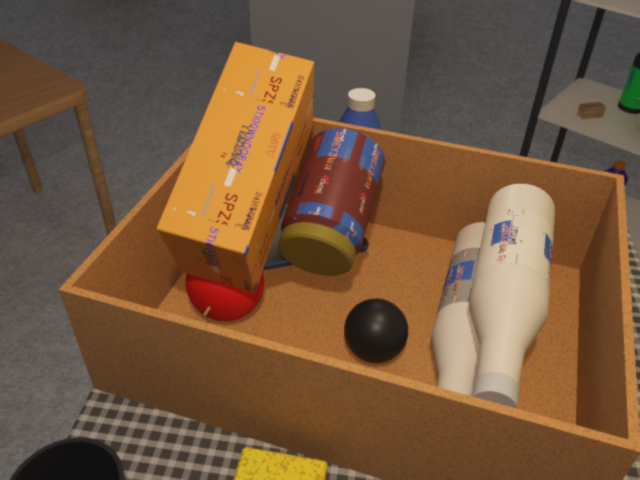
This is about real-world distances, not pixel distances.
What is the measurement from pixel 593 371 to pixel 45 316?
1.301 meters

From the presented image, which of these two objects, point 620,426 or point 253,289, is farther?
point 253,289

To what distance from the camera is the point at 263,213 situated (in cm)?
47.3

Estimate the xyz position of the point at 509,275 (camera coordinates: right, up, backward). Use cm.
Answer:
(14.5, -2.7, -48.2)

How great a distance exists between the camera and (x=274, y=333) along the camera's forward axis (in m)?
0.584

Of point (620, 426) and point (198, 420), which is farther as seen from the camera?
point (198, 420)

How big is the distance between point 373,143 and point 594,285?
23.8cm

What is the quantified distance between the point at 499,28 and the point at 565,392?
8.518 ft

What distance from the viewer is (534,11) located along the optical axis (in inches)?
117.65

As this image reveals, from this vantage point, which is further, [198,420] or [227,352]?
[198,420]

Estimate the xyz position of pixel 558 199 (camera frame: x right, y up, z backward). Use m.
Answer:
(0.234, 0.040, -0.615)

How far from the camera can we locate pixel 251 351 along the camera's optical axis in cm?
43.0

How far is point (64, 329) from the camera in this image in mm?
1443

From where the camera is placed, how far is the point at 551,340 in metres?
0.585

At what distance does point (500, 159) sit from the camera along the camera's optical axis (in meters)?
0.608

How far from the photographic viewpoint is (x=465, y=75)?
2.463m

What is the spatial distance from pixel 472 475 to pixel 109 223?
4.352ft
